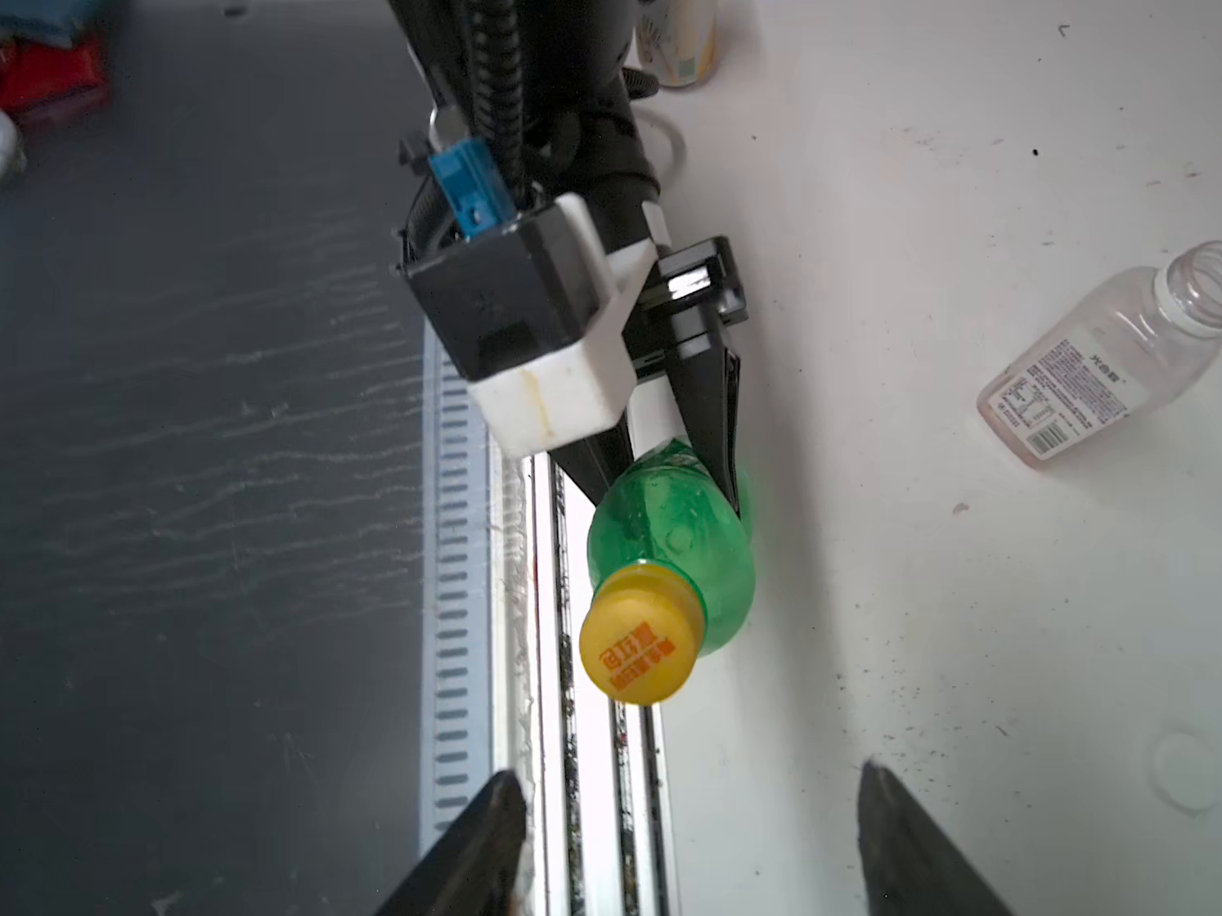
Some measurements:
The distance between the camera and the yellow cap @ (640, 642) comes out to 13.1 centimeters.
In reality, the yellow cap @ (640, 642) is 2.8 centimeters wide.
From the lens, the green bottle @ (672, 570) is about 14.5 centimeters away.
